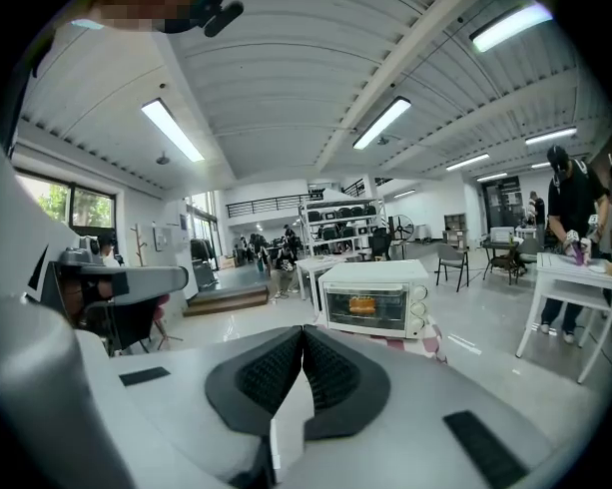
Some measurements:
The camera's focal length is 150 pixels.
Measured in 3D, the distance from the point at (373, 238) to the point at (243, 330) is 263 cm.
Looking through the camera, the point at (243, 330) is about 180 cm away.
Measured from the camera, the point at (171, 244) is 243 cm away.
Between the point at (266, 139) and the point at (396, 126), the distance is 224 cm.
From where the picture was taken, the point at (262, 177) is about 315 cm away.
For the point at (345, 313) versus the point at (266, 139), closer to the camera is the point at (345, 313).
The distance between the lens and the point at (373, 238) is 264 cm.
